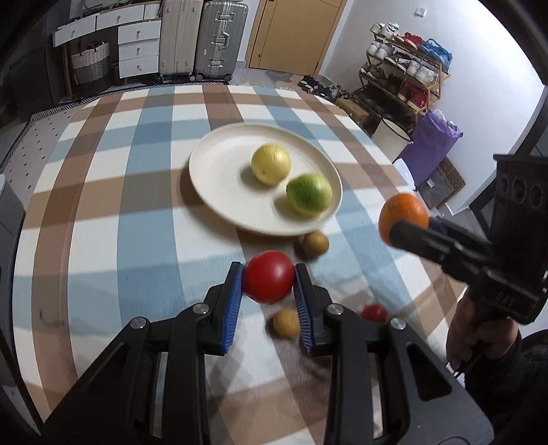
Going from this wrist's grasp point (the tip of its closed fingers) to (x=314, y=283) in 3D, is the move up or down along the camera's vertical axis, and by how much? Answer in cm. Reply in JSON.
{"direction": "down", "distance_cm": 3.7}

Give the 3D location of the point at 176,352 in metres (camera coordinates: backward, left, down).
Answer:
(-0.055, 0.030, 0.046)

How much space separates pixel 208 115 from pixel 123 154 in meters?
0.170

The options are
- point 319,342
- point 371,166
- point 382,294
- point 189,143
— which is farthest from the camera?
point 371,166

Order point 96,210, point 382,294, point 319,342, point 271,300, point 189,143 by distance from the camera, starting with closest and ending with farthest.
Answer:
point 319,342, point 271,300, point 96,210, point 382,294, point 189,143

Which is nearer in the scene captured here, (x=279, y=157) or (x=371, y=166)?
(x=279, y=157)

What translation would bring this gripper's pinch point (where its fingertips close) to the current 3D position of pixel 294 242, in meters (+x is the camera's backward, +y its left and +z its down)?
(-0.101, -0.030, -0.004)

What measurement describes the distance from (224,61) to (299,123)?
4.839 feet

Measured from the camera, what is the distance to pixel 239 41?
124.3 centimetres

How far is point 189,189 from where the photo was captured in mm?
238

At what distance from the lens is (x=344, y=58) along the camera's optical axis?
176.7cm

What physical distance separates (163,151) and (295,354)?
299 millimetres

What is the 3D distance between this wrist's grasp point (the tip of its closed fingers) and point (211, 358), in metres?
0.098

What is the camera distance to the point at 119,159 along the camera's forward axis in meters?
0.237

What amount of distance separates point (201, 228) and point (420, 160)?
144.9 cm

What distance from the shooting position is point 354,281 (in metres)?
0.219

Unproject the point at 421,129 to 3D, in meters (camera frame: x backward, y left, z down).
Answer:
(-1.027, -1.003, -0.556)

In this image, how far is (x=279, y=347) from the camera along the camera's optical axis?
0.161 meters

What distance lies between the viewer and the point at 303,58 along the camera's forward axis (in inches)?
76.76

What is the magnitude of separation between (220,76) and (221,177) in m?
1.675

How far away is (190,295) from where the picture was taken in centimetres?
17.0

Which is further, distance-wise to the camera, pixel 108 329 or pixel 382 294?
pixel 382 294

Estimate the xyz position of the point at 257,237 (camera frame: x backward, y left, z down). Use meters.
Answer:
(-0.224, 0.011, 0.025)

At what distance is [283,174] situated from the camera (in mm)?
241

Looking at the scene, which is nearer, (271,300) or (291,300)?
(271,300)

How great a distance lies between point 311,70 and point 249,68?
0.798m

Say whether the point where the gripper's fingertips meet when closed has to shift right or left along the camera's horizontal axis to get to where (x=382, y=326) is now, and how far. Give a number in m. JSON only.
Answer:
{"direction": "right", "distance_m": 0.048}
